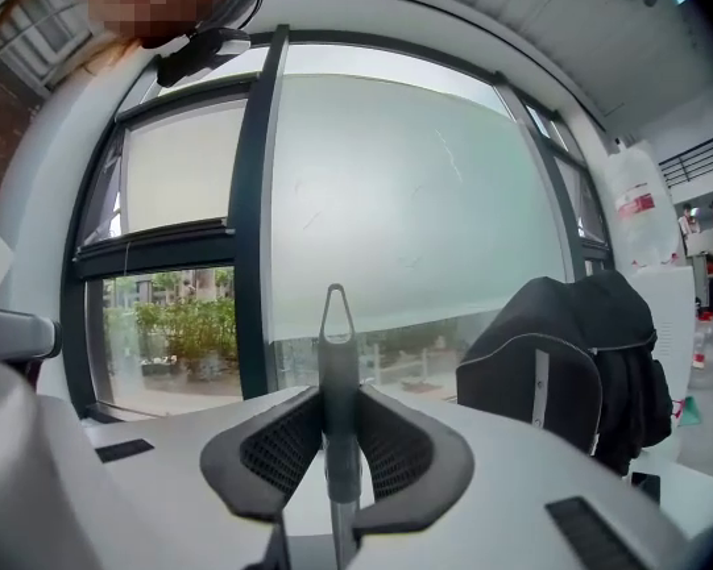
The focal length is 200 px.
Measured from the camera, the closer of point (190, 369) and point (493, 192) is point (190, 369).
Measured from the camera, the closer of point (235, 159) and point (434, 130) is point (235, 159).
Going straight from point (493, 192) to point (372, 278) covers 776mm.
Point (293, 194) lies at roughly 644mm from the camera.
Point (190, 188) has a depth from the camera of 615mm.
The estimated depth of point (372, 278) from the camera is 669mm.
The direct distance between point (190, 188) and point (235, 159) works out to 303mm.
